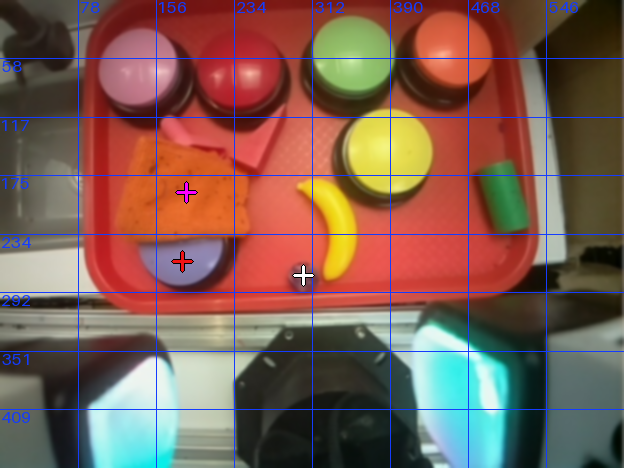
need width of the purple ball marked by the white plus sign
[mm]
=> 26 mm.
